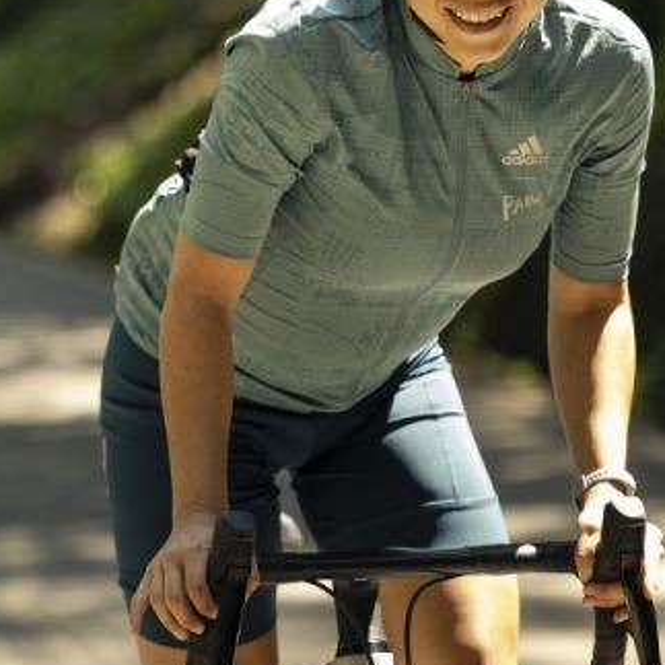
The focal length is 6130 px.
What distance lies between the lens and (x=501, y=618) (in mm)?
8398

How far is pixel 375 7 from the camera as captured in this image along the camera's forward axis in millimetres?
7963

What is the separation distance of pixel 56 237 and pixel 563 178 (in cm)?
3701

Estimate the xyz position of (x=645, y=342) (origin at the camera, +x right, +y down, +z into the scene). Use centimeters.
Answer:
(124, 4, 2427)

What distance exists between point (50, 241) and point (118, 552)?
119 ft

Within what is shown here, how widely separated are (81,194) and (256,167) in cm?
3880

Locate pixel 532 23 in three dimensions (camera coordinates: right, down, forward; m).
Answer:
(0.26, -0.41, 8.05)

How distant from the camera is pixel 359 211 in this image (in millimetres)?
8053

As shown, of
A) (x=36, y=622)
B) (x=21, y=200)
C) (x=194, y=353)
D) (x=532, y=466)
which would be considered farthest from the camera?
(x=21, y=200)

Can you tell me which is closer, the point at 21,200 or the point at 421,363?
the point at 421,363

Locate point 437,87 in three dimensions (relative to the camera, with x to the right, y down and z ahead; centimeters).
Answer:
(14, -32, 796)

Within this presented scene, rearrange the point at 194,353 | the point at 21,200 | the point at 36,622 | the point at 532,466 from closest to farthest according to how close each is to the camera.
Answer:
the point at 194,353 → the point at 36,622 → the point at 532,466 → the point at 21,200

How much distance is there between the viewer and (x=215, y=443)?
781cm

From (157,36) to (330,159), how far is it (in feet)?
154

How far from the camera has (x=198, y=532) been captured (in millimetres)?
7510

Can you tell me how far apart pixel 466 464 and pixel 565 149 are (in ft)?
2.56

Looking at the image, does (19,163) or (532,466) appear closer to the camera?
(532,466)

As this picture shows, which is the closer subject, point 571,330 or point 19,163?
point 571,330

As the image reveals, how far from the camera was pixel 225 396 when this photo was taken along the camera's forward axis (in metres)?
7.87

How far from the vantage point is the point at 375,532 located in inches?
339

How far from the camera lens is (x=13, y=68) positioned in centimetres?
6113

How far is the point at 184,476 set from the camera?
7774 millimetres

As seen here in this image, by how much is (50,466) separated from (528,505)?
3.06 metres
